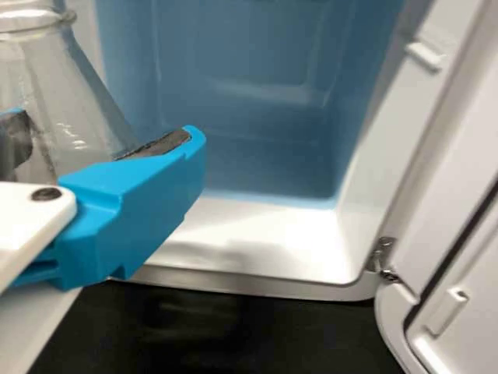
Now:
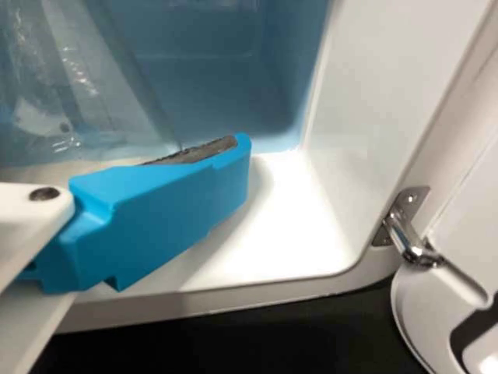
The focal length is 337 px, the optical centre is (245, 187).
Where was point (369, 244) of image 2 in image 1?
[365, 268]
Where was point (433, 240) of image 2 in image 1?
[395, 266]
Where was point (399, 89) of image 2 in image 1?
[382, 186]
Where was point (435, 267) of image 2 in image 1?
[395, 282]
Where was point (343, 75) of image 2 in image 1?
[362, 172]
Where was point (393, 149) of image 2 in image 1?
[378, 215]
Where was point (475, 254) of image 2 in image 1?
[412, 274]
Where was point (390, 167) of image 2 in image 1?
[376, 224]
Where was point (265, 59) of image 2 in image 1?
[322, 149]
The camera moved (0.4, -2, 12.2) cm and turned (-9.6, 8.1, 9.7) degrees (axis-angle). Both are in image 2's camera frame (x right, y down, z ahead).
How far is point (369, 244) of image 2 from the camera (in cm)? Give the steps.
Same point in image 1: (365, 268)
Lens distortion: small
With the camera's turn undone = (365, 268) rotated by (9.6, -8.1, -9.7) degrees = (318, 192)
Disparity in y = 192 - 244 = -52 px
Pixels from centre = 192 - 187 = 5 px
Depth = (focal length * move down - pixels from centre * move ahead) / disparity = (337 * (-2) - 5 * 12.2) / (-52) = (-674 - 61) / (-52) = -735 / (-52) = 14.1 cm
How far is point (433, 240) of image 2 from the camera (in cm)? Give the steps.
Same point in image 1: (395, 266)
Lens distortion: small
With the camera's turn undone = (395, 266) rotated by (9.6, -8.1, -9.7) degrees = (345, 185)
Disparity in x = 345 - 433 = -88 px
Pixels from centre = 345 - 245 = 100 px
Depth = (focal length * move right - pixels from centre * move ahead) / disparity = (337 * 0.4 - 100 * 12.2) / (-88) = (134.8 - 1220) / (-88) = -1085.2 / (-88) = 12.3 cm
